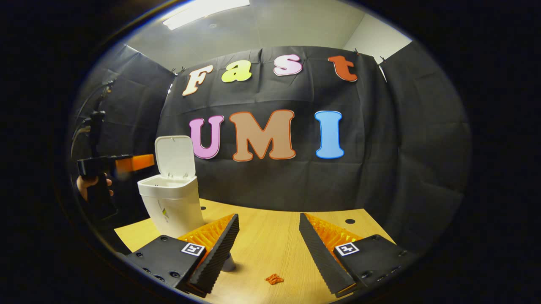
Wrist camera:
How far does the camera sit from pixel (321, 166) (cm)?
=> about 69.0 cm
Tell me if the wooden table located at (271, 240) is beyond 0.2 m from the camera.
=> yes
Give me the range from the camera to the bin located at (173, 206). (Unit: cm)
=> about 33.5 cm
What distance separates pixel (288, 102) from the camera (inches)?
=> about 27.6 in
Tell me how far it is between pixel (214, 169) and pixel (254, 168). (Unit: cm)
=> about 27.6 cm
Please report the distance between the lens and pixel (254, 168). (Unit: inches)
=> about 30.9 in
